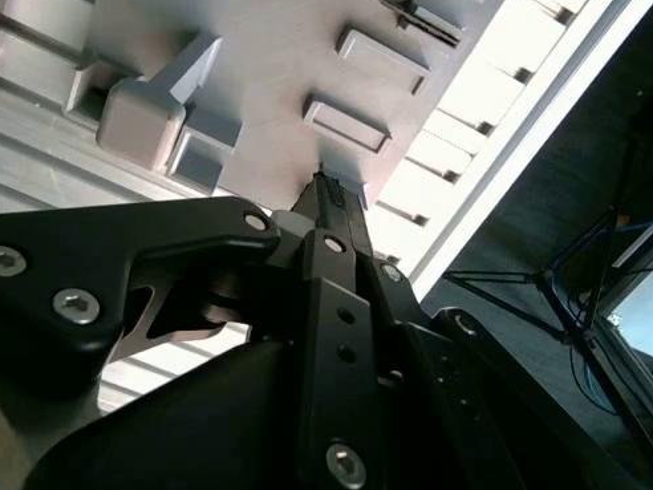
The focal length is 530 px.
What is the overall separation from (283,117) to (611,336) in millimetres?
1272

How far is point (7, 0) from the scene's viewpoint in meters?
0.307

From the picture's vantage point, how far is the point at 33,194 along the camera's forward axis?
0.376 meters

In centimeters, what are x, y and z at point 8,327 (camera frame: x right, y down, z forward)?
(-4.3, 1.1, 6.8)

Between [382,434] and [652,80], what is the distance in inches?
52.93

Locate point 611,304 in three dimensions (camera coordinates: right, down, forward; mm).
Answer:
(701, 148, 1338)

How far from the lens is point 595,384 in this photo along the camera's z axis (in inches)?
63.17

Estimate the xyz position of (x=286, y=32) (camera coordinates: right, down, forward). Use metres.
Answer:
(-0.025, -0.130, 0.319)

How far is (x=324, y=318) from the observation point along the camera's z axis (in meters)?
0.093

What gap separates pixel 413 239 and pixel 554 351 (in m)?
1.291

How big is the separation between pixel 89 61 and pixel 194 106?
6.8 cm

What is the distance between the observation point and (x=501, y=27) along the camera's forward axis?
0.327 m

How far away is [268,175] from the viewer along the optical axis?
0.368 meters

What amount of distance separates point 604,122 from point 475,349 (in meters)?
1.280

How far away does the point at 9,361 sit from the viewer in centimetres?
7.0

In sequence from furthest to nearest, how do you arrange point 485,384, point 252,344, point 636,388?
1. point 636,388
2. point 485,384
3. point 252,344

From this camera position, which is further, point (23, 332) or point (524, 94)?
point (524, 94)

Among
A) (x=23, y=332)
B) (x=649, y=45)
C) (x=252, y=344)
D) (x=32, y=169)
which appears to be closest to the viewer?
(x=23, y=332)

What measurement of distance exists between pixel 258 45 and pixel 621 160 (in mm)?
1192

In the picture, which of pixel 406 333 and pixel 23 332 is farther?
pixel 406 333

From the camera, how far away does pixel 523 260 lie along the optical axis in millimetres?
1411

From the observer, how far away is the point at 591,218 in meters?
1.345

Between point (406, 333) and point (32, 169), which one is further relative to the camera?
point (32, 169)
